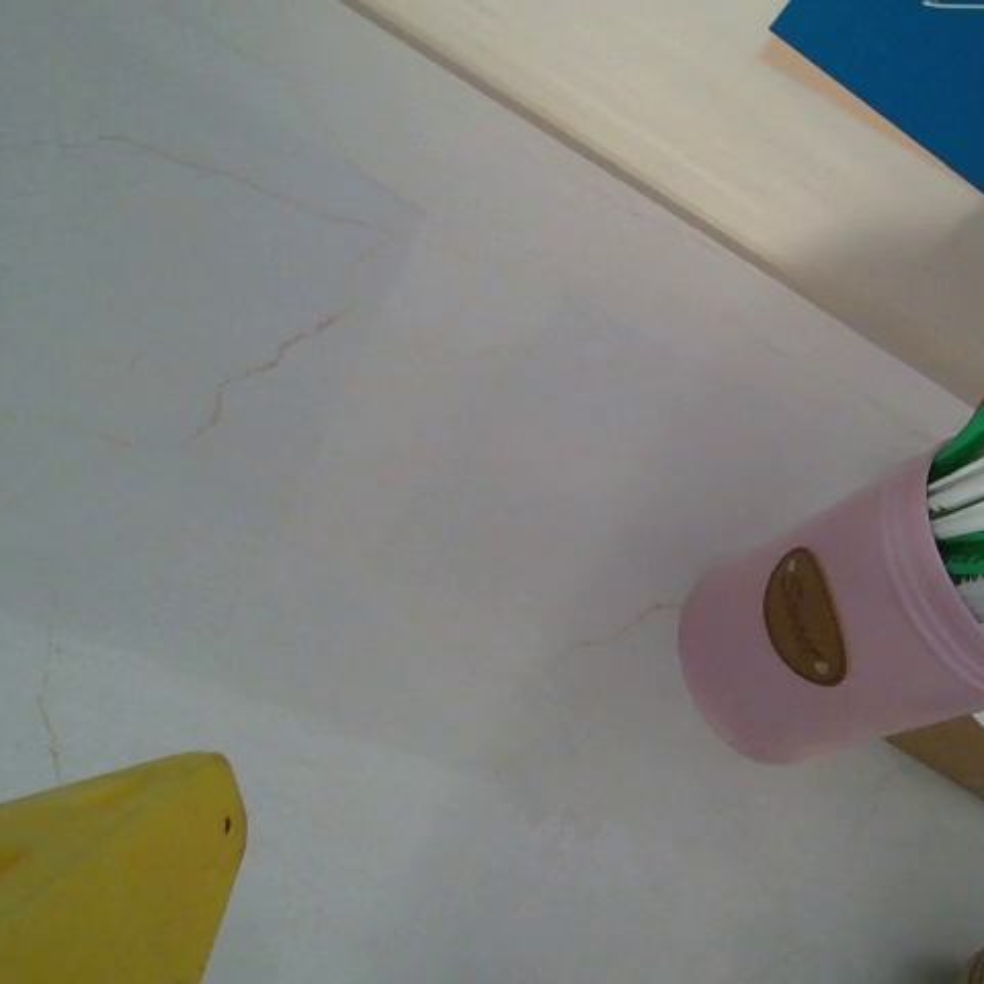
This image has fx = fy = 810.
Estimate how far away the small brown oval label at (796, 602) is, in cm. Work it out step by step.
True span: about 5.4 cm
Edge pixels: (784, 557), (818, 684)
Span in pixels = sqrt((818 - 784)^2 + (684 - 557)^2) = 131 px
Depth = focal length * true span / span in pixels = 810 * 5.4 / 131 = 33.4 cm
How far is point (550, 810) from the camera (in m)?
0.329
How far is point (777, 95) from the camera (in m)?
0.497
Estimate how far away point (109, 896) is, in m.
0.072
